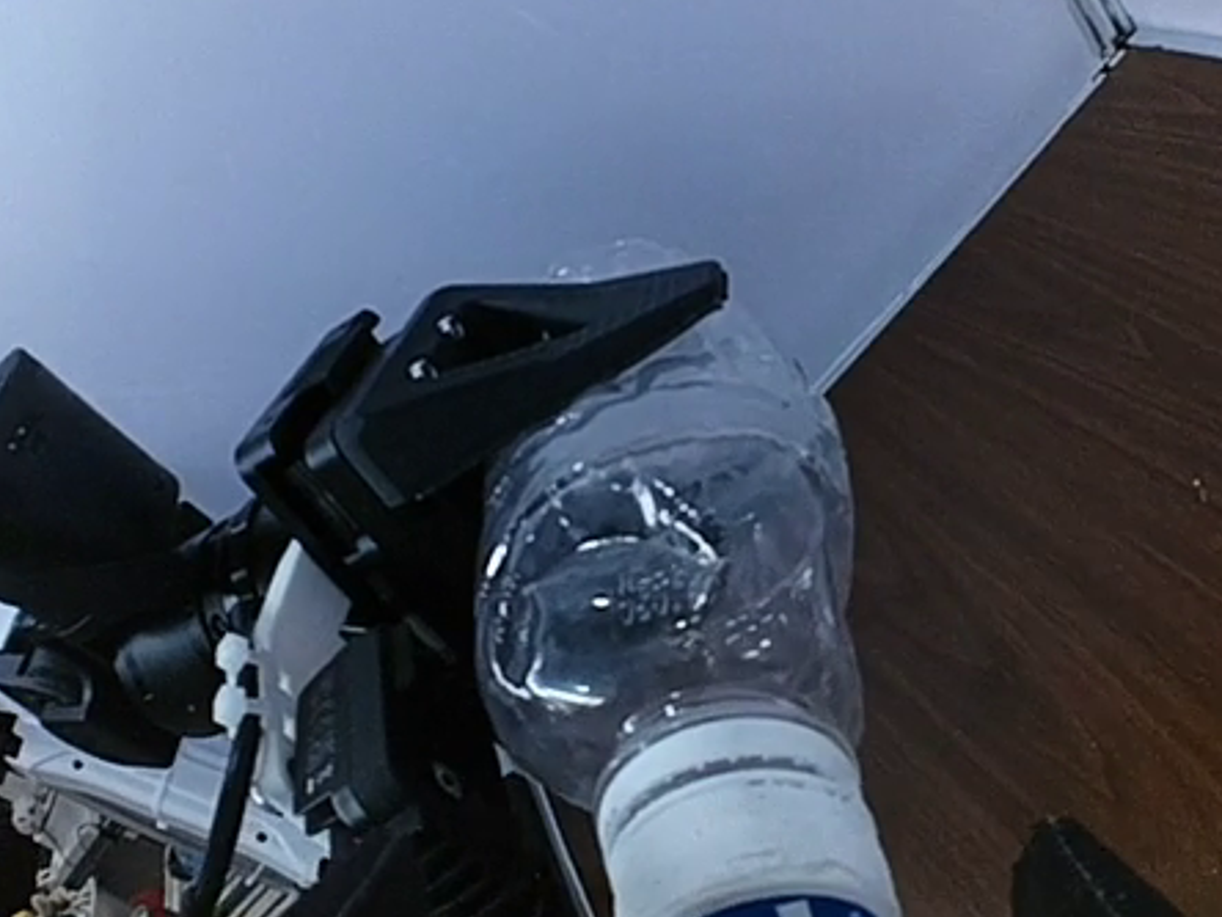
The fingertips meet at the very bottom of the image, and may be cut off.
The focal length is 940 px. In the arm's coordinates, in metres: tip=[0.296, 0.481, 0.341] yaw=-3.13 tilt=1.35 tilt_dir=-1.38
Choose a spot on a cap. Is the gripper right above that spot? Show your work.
Cap: pixel (758, 912)
Going straight down, the gripper lands at: (722, 882)
Error right in the picture ≈ 0.008 m
Error up in the picture ≈ -0.006 m
Picture right, in the arm's axes = (cos(yaw), sin(yaw)) = (cos(-3.13), sin(-3.13)) = (-1.000, -0.012)
Picture up, in the arm's axes = (-sin(yaw), cos(yaw)) = (0.012, -1.000)
Move = error right × picture right + error up × picture up = 0.008 × (-1.000, -0.012) + (-0.006) × (0.012, -1.000) = (-0.008, 0.006) m
Goal = tip + move = (0.296, 0.481) + (-0.008, 0.006) = (0.288, 0.487) m
Distance to move = √((-0.008)² + 0.006²) = 0.010 m
Lined up (within 0.02 m)? 0.010 < 0.02, so yes
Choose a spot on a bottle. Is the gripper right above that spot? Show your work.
Bottle: pixel (667, 648)
Going straight down, the gripper lands at: (722, 882)
Error right in the picture ≈ -0.009 m
Error up in the picture ≈ 0.035 m
Picture right, in the arm's axes = (cos(yaw), sin(yaw)) = (cos(-3.13), sin(-3.13)) = (-1.000, -0.012)
Picture up, in the arm's axes = (-sin(yaw), cos(yaw)) = (0.012, -1.000)
Move = error right × picture right + error up × picture up = -0.009 × (-1.000, -0.012) + 0.035 × (0.012, -1.000) = (0.009, -0.035) m
Goal = tip + move = (0.296, 0.481) + (0.009, -0.035) = (0.305, 0.446) m
Distance to move = √(0.009² + (-0.035)²) = 0.036 m
Lined up (within 0.02 m)? 0.036 ≥ 0.02, so no
